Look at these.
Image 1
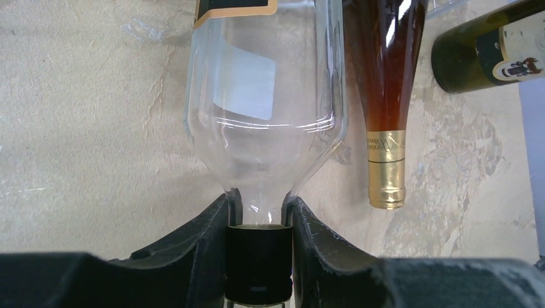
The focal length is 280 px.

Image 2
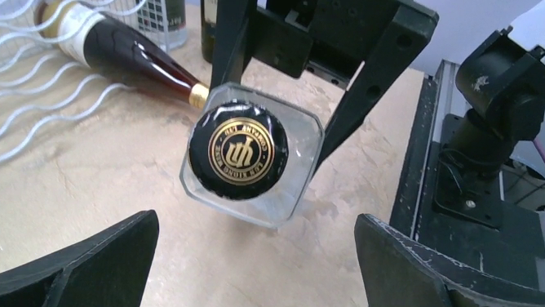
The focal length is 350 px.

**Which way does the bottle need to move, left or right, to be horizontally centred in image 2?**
right

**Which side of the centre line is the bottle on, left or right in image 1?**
right

